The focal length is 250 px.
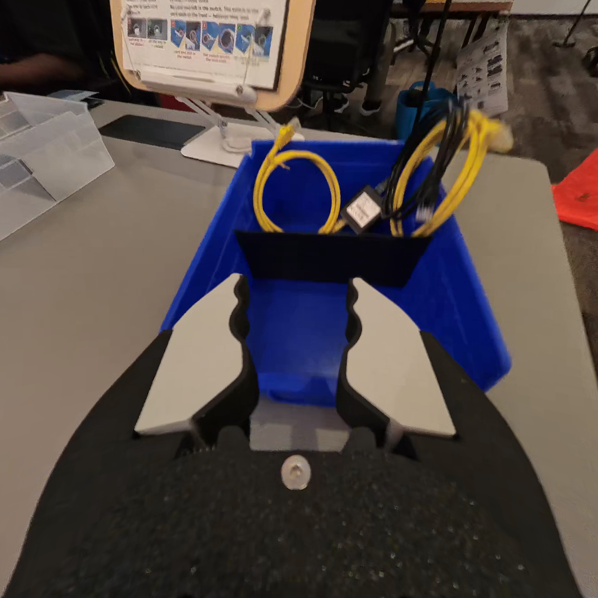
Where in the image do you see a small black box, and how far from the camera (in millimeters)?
(360, 210), 328 millimeters

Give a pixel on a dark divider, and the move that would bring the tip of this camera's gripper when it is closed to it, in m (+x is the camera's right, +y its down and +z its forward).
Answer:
(330, 255), offset (0.034, -0.036, 0.127)

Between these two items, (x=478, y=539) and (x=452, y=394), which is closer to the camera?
(x=478, y=539)

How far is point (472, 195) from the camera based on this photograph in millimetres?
401

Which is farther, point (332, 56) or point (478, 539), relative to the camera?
point (332, 56)

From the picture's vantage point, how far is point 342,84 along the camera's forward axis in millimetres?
1476

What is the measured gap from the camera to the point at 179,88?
1.251 ft

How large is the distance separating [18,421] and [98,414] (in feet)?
0.93

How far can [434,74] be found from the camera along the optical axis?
2763 mm

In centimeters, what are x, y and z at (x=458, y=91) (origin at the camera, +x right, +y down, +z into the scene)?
(110.3, -143.5, 173.7)

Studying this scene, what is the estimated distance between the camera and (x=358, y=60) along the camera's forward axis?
1337 millimetres

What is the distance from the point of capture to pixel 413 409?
0.213 feet

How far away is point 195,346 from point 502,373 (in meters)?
0.17

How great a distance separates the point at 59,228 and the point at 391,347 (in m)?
0.53

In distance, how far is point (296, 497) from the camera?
4.6 centimetres

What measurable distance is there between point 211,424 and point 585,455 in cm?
29.8

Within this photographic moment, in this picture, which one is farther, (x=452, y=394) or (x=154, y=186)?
(x=154, y=186)

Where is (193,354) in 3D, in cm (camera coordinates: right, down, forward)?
(-3.3, 1.8, 8.0)

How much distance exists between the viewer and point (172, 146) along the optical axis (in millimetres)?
544
